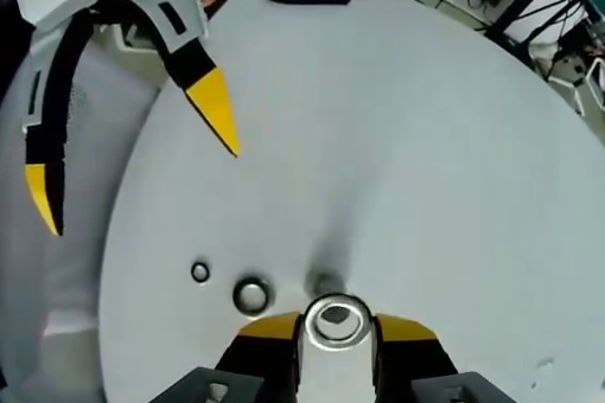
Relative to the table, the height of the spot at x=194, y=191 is 0.000 m.
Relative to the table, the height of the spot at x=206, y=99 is 0.092 m.
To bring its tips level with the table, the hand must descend 0.073 m.
